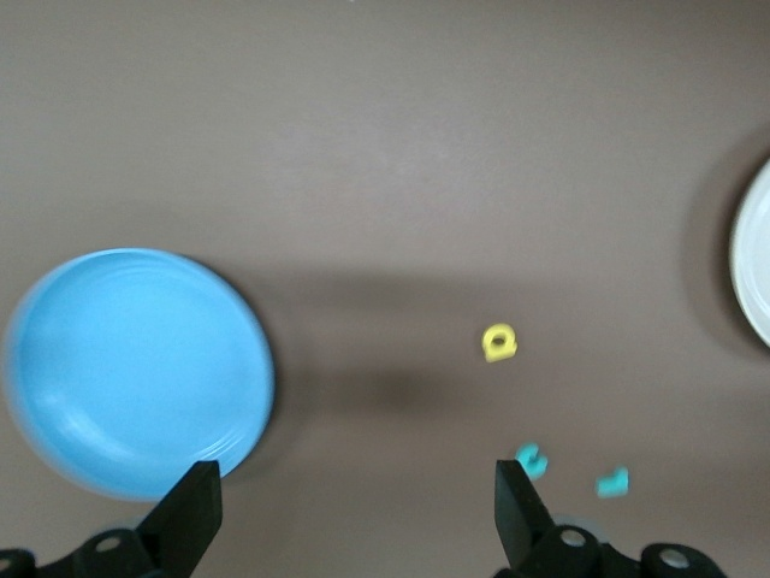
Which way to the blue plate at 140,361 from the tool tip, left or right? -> left
